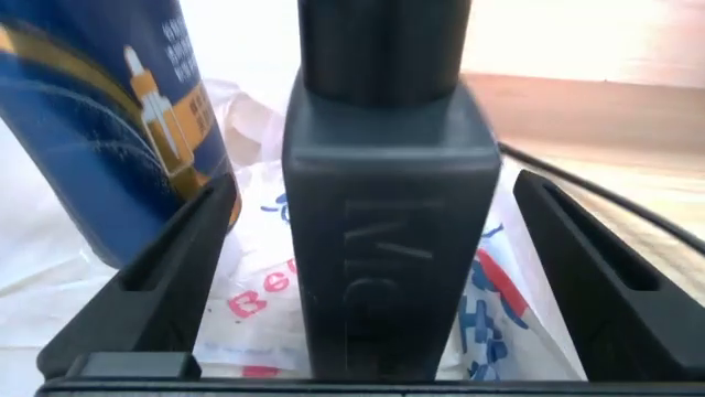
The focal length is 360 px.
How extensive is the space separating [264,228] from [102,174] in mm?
81

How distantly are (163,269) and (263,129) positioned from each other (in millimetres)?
131

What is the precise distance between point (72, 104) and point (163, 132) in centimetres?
2.3

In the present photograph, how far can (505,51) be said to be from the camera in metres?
0.33

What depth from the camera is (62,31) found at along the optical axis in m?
0.07

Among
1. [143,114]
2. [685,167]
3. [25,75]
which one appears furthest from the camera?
[685,167]

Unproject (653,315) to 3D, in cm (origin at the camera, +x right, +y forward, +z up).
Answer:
(5.8, 6.8, -2.2)

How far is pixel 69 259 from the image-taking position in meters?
0.15

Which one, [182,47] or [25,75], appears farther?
[182,47]

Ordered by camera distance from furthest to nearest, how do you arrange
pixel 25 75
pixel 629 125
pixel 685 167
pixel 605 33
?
pixel 605 33 > pixel 629 125 > pixel 685 167 > pixel 25 75

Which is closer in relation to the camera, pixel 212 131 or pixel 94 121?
pixel 94 121

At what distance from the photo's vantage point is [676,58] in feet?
1.01

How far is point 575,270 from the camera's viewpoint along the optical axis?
8.9 cm

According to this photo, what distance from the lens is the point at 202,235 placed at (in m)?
0.10

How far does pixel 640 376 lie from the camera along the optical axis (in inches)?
2.64

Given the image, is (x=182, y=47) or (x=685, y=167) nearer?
(x=182, y=47)

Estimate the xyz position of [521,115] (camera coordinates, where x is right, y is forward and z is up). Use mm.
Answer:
(129, 268, 63)

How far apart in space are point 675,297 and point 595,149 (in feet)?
0.63

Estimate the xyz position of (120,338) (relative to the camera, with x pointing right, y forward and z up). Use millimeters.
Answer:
(-40, 64, -25)

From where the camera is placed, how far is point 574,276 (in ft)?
0.29

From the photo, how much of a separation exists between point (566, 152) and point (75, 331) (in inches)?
10.12

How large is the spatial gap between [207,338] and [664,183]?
0.821 ft

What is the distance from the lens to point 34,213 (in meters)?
0.16
